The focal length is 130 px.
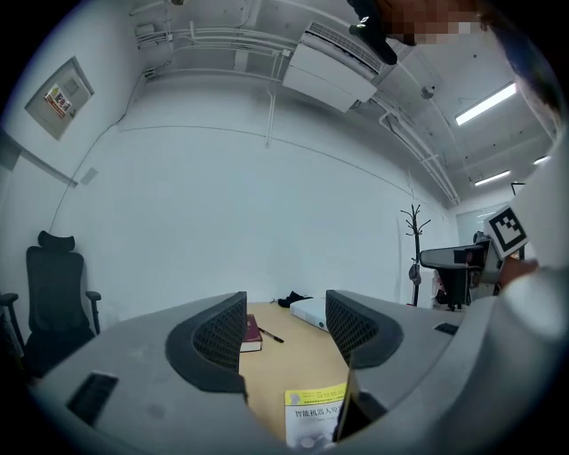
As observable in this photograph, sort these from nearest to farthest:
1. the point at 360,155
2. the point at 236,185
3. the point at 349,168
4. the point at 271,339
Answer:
1. the point at 271,339
2. the point at 236,185
3. the point at 349,168
4. the point at 360,155

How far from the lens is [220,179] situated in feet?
2.895

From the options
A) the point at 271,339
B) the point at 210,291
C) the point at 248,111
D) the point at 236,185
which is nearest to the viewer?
the point at 271,339

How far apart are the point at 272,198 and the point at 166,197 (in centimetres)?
76.2

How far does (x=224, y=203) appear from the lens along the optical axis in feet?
2.842

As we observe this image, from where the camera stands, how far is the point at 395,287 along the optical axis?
1323 millimetres

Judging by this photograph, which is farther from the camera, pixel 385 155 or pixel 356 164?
pixel 385 155

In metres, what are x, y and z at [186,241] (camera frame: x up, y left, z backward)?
(-0.098, 0.643, -0.747)

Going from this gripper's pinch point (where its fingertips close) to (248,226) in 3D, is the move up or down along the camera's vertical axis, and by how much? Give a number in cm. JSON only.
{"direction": "up", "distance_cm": 5.3}

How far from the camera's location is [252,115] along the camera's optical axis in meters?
1.060

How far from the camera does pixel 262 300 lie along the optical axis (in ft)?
2.785

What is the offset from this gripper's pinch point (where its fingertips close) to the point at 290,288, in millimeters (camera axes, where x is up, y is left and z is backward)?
(-401, -22, -814)

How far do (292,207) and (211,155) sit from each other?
0.754 metres

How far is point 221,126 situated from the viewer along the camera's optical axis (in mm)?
940

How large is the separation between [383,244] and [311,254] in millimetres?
969

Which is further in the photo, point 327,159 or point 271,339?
point 327,159

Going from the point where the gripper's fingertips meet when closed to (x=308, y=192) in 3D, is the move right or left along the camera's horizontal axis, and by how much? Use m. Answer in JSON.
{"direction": "right", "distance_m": 0.184}

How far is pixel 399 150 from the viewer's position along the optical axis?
2.053 metres

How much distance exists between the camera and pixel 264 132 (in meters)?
1.063

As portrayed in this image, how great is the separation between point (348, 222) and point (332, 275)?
503mm

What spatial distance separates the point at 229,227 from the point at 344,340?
2.937ft

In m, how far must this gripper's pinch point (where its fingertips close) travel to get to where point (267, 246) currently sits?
0.826

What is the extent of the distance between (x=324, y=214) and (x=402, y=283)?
152.4cm

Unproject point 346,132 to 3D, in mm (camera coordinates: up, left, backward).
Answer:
(1235, -794, -1477)

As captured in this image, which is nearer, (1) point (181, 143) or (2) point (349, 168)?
(1) point (181, 143)

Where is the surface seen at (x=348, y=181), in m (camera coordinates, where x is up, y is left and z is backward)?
(0.464, -0.646, -1.291)

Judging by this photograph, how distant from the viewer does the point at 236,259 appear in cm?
83.9
